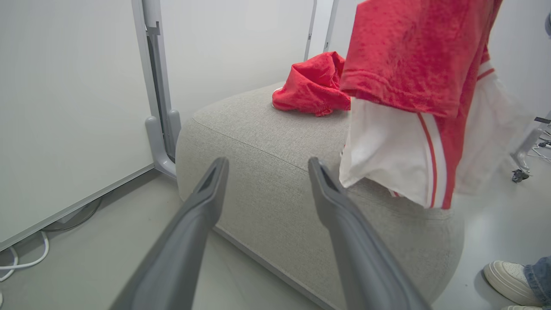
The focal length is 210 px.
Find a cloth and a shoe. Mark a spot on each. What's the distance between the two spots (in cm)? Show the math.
Cloth: pixel (311, 95), depth ≈ 38.3 cm
Shoe: pixel (504, 272), depth ≈ 50.2 cm
Gap across the image ≈ 67.0 cm
Depth gap = 50.2 − 38.3 = 11.9 cm
Distance = √(gap across the image² + depth gap²) = √(67.0² + 11.9²) = 68.0 cm
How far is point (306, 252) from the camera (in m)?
0.335
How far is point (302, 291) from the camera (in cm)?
41.8
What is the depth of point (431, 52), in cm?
17.9
